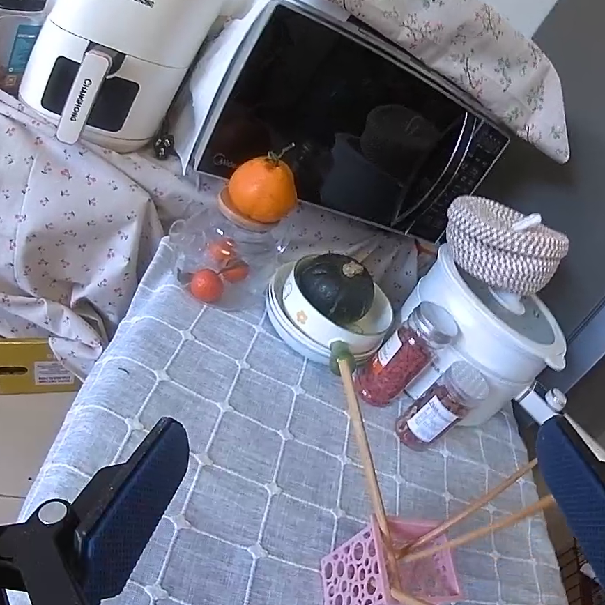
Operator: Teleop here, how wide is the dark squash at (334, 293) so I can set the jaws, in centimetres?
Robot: 10.8cm
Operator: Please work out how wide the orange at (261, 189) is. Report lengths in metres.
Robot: 0.075m
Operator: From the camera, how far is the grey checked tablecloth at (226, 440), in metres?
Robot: 0.397m
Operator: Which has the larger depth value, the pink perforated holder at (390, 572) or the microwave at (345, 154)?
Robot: the microwave
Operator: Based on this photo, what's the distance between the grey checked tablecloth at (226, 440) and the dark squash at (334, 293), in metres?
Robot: 0.227m
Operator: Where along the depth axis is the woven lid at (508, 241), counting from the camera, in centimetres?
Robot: 50.5cm
